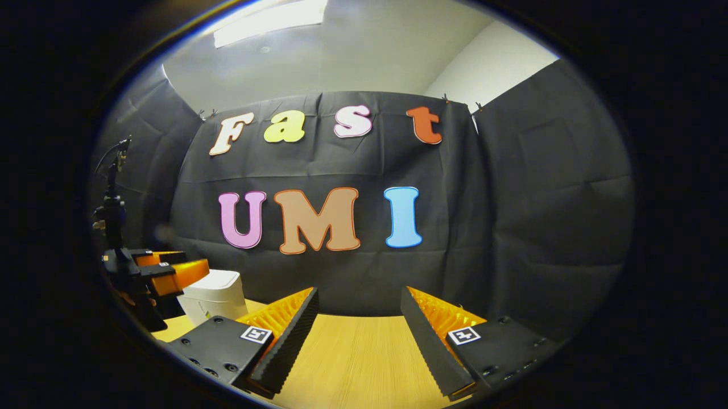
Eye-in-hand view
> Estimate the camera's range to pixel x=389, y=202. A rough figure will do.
781 millimetres
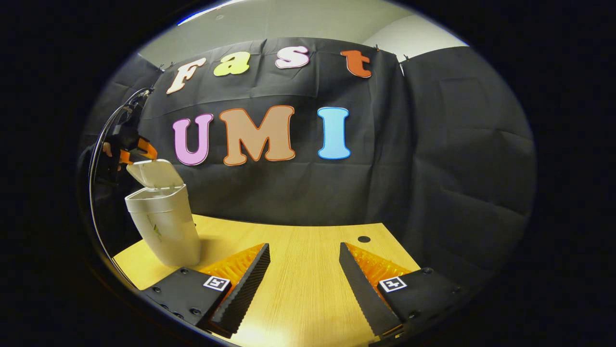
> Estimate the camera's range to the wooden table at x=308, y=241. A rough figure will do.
599 millimetres
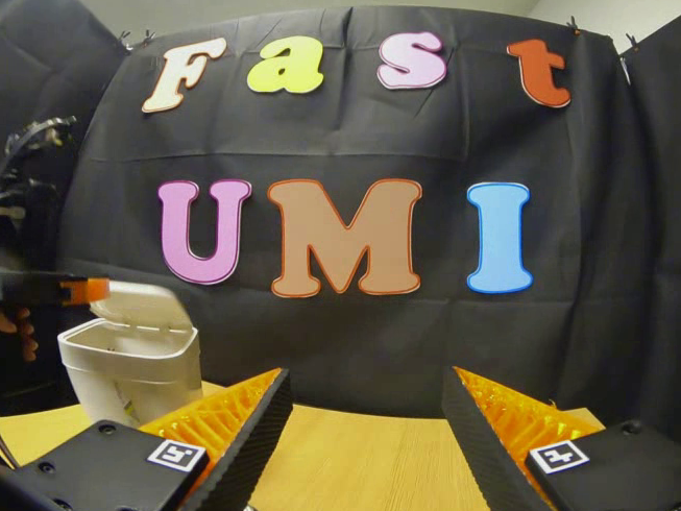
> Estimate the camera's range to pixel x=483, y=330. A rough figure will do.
717 millimetres
